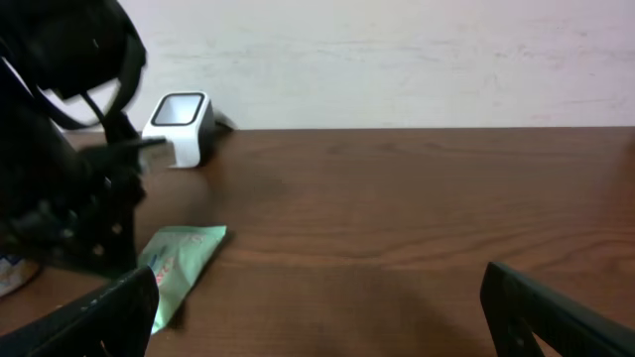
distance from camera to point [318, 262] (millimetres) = 320
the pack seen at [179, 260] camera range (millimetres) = 289
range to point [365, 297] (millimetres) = 281
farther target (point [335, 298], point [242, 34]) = point [242, 34]
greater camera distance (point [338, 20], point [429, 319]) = point [338, 20]
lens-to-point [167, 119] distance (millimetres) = 484
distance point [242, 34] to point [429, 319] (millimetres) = 483
